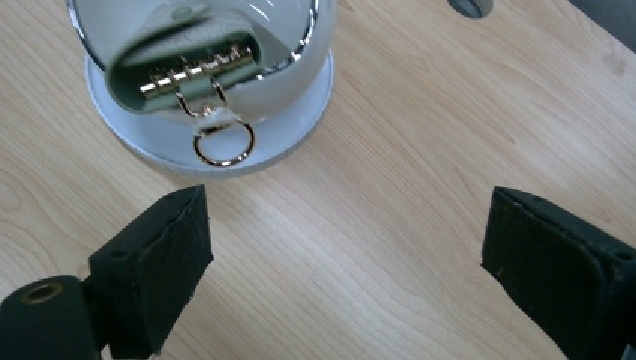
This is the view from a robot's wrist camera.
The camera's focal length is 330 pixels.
The camera sees the gold clasp at [197, 80] at a depth of 13.1 centimetres.
Subtracting the depth of point [195, 62] from that of point [390, 248] gives 9.3 centimetres.
Measured from the camera, the bowl at [224, 90] is 13.7 centimetres away.
The straight-line distance between the gold clasp at [197, 80] and the bowl at [224, 90] is 1.1 centimetres.
Seen from the camera, point [56, 174] lies at a depth of 20.3 centimetres.
From the look of it, point [531, 207] is 7.7 centimetres from the camera.
